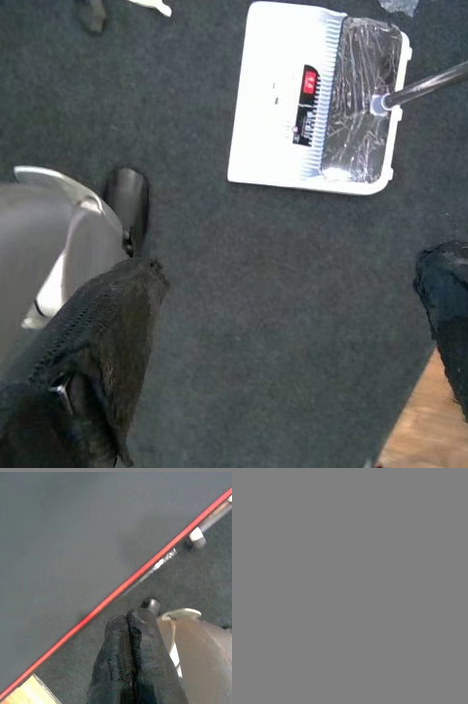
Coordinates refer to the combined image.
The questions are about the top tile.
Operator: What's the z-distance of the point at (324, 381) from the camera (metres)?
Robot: 0.749 metres
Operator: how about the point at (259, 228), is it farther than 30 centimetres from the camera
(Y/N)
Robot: Y
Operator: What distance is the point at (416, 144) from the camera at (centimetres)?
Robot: 66.8 centimetres
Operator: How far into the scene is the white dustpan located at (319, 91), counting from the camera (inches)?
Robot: 23.8 inches
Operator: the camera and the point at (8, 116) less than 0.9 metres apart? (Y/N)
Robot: Y
